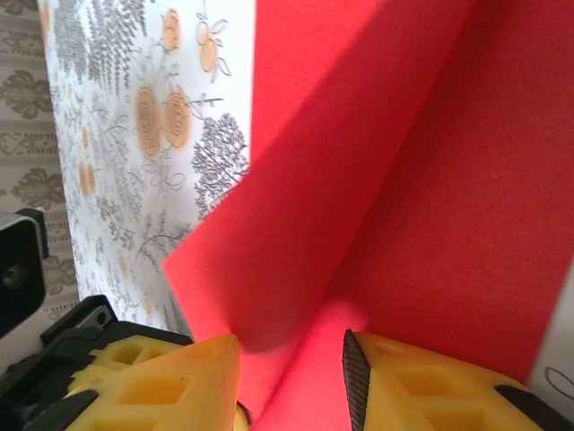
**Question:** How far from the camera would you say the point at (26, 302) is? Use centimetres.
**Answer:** 13.6 cm.

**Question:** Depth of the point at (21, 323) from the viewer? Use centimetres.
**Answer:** 13.5 cm.

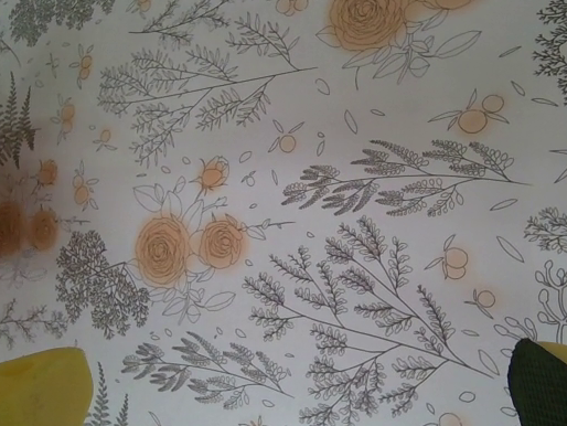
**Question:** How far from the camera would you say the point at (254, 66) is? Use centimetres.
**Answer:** 23.6 cm.

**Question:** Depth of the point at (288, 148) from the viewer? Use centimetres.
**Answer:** 22.3 cm.

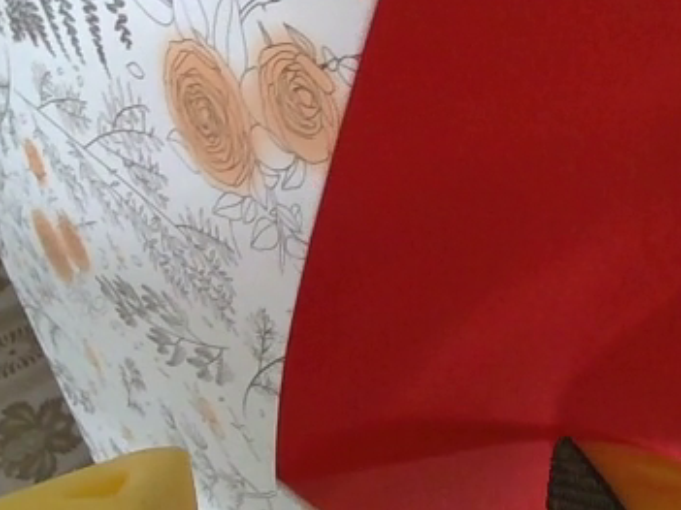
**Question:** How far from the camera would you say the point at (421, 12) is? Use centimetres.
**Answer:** 11.1 cm.

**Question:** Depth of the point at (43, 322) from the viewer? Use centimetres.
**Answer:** 47.6 cm.

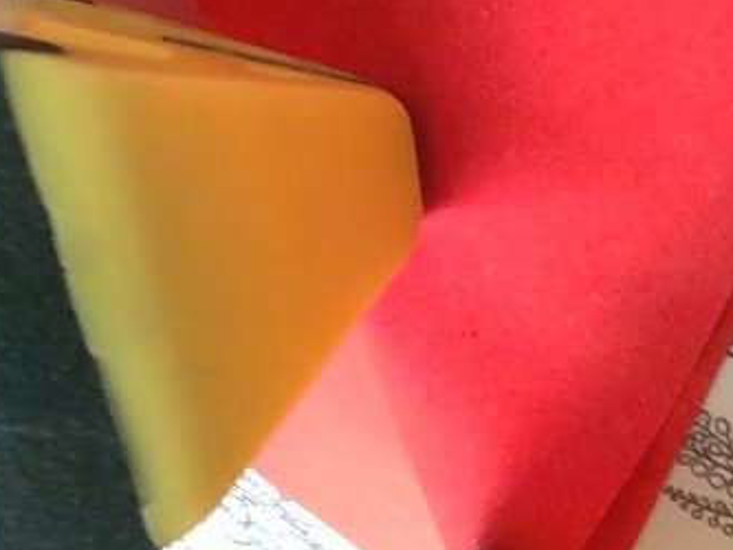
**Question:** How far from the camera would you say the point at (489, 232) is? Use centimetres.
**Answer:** 8.2 cm.

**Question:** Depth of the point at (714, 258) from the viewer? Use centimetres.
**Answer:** 6.7 cm.

